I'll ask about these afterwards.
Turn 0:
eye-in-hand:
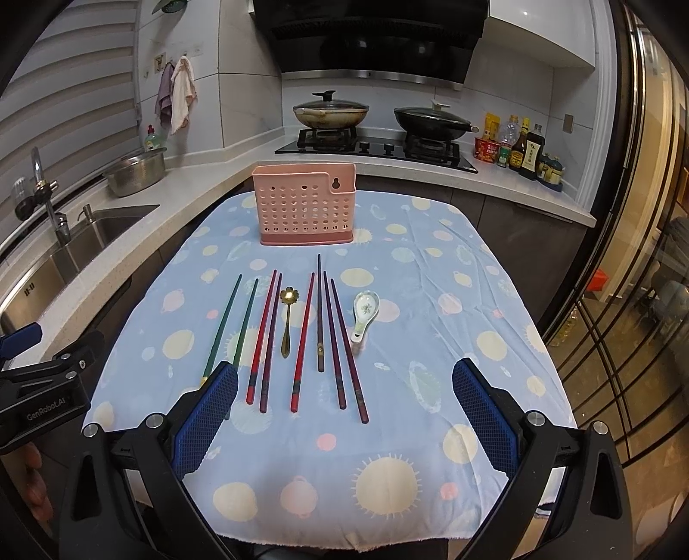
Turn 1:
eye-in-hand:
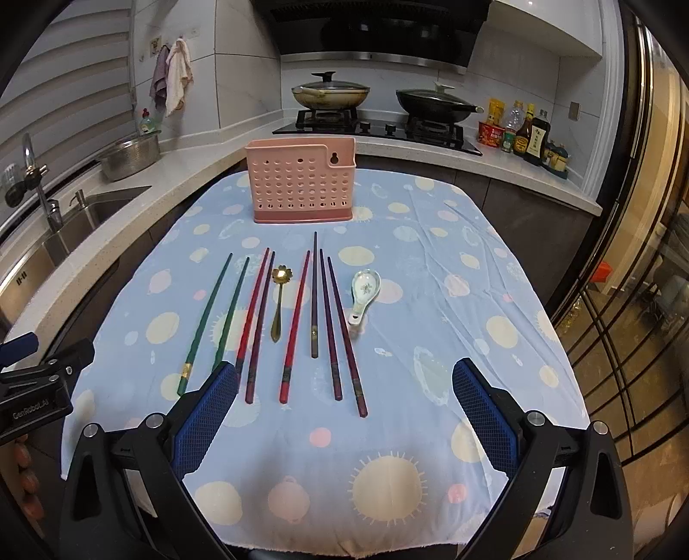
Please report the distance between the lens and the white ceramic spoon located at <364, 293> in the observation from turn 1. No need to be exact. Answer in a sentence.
The camera is 34 cm from the white ceramic spoon located at <364, 293> in the observation from turn 1.

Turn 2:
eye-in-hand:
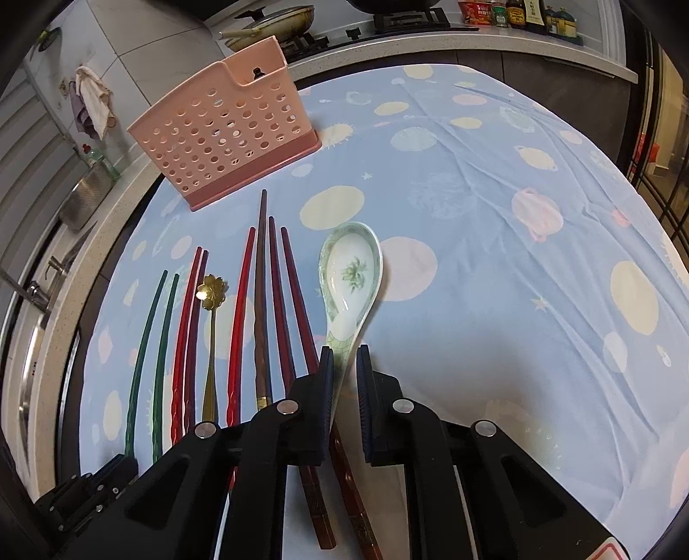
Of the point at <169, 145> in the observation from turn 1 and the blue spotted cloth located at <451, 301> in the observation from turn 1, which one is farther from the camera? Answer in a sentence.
My answer is the point at <169, 145> in the observation from turn 1.

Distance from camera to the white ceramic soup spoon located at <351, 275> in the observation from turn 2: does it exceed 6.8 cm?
yes

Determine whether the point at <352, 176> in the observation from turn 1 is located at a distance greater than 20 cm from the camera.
yes

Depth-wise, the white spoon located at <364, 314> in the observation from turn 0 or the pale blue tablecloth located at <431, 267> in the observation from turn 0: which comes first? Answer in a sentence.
The nearer one is the white spoon.

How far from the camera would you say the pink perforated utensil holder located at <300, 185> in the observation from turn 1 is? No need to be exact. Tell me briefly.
Approximately 42 cm.

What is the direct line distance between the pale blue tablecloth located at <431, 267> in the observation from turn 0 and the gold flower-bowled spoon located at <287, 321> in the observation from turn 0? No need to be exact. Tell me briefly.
27 cm

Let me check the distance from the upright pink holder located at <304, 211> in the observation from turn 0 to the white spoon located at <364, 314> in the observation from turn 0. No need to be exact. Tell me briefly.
Around 22 cm, point to point.

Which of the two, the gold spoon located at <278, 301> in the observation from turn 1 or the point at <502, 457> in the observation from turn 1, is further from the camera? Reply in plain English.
The gold spoon located at <278, 301> in the observation from turn 1.

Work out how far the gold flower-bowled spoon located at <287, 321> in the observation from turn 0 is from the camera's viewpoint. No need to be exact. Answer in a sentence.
That's 36 cm.

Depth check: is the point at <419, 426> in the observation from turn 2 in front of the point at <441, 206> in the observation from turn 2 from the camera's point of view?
yes

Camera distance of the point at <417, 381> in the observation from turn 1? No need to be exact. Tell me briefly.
Approximately 26 cm.

